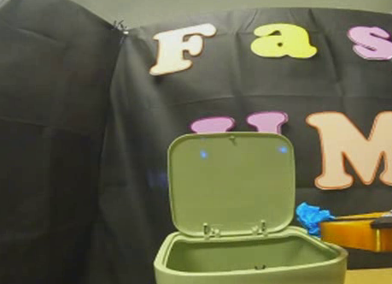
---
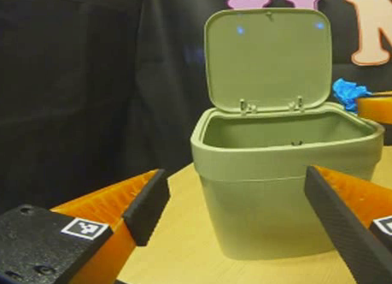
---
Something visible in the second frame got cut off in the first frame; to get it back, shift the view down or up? down
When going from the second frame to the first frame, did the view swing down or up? up
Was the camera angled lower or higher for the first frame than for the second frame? higher
